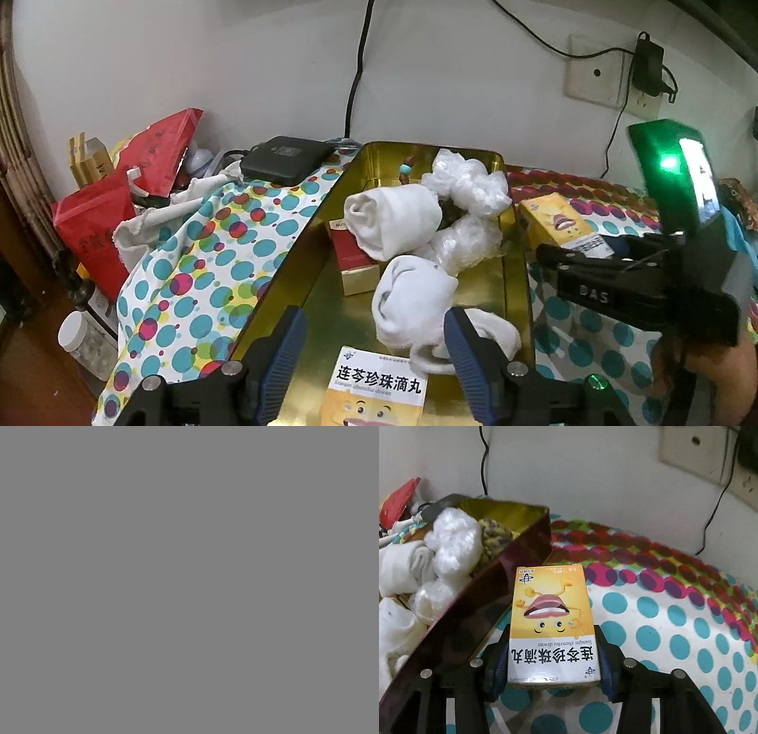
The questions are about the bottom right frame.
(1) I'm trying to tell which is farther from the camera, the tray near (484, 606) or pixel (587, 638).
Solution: The tray near (484, 606)
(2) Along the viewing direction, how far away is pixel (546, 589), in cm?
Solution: 11.4 centimeters
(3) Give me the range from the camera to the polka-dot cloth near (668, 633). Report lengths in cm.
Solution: 13.7 centimeters
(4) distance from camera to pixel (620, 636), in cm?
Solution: 13.6 centimeters
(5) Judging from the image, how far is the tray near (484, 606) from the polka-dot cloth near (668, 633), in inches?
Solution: 6.1 inches
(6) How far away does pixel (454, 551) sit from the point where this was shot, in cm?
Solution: 10.0 centimeters
